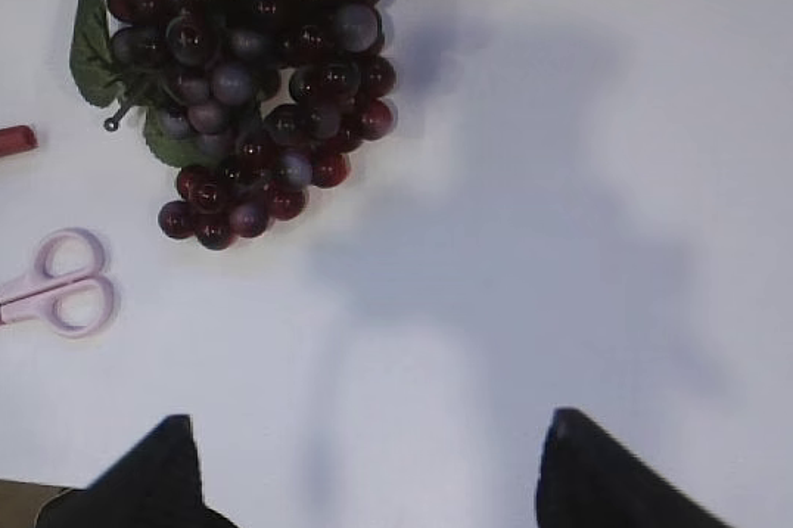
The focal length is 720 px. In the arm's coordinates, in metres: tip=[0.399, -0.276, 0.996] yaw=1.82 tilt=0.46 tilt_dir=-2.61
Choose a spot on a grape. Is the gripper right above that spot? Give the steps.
Grape: pixel (245, 87)
Where the gripper would land: (421, 341)
Gap right in the picture: about -0.072 m
Gap up in the picture: about 0.110 m
Picture right, in the arm's axes = (cos(yaw), sin(yaw)) = (cos(1.82), sin(1.82)) = (-0.247, 0.969)
Picture up, in the arm's axes = (-sin(yaw), cos(yaw)) = (-0.969, -0.247)
Move = gap right * picture right + gap up * picture up = -0.072 * (-0.247, 0.969) + 0.110 * (-0.969, -0.247) = (-0.089, -0.097) m
Goal = tip + move = (0.399, -0.276) + (-0.089, -0.097) = (0.310, -0.373) m
Distance to move = sqrt((-0.089)^2 + (-0.097)^2) = 0.132 m
Lined up (within 0.02 m)? 0.132 >= 0.02, so no
